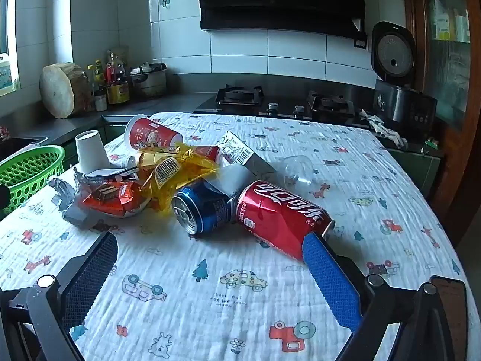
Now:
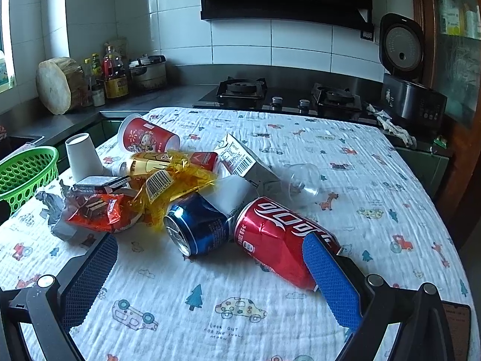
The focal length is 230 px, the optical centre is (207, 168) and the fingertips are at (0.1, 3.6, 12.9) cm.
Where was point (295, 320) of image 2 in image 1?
[294, 290]
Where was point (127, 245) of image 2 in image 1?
[136, 228]
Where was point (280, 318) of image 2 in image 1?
[280, 287]
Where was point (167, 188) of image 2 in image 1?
[175, 174]
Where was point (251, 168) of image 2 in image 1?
[249, 158]
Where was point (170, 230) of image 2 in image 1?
[177, 211]
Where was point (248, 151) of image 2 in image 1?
[247, 146]
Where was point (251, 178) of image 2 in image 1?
[250, 167]
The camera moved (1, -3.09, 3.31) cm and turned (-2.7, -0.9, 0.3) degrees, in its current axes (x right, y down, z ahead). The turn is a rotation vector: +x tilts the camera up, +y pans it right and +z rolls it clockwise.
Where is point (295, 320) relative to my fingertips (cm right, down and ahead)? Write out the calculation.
Match in image 1: (294, 290)
Lens distortion: too large to triangulate
Depth ≈ 17.6 cm
Right of the camera ≈ 8.6 cm
Down from the camera ≈ 14.8 cm
Offset = (right, down, depth) − fingertips = (8.6, 14.8, 17.6) − (0.1, 3.6, 12.9) = (8.5, 11.2, 4.7) cm
If I closed now, would that point be between the fingertips? no
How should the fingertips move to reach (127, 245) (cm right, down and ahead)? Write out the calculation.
Match in image 1: (136, 228)
Lens distortion: too large to triangulate
Depth ≈ 27.7 cm
Right of the camera ≈ -10.5 cm
Down from the camera ≈ 10.1 cm
Offset = (right, down, depth) − fingertips = (-10.5, 10.1, 27.7) − (0.1, 3.6, 12.9) = (-10.6, 6.5, 14.8) cm
If I closed now, would that point be between the fingertips? no
